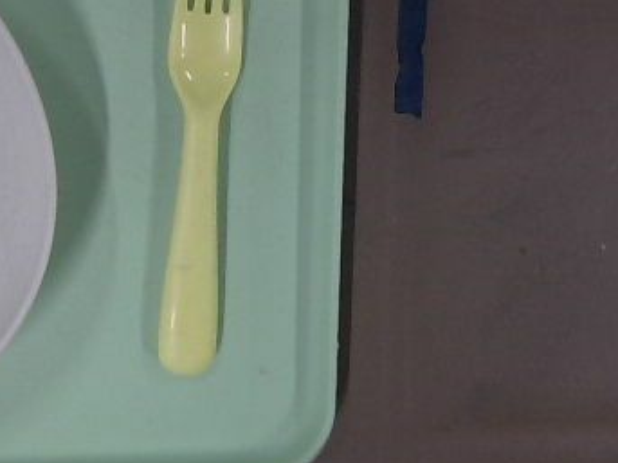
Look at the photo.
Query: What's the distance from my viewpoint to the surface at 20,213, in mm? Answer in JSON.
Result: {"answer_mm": 295}
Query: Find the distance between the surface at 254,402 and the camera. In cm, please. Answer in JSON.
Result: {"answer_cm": 33.4}
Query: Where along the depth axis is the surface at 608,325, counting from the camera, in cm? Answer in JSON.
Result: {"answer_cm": 34.3}
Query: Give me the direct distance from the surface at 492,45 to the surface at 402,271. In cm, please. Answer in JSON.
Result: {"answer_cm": 9.0}
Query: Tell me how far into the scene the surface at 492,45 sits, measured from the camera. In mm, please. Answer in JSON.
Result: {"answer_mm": 303}
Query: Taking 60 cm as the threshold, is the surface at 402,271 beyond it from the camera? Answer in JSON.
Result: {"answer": false}
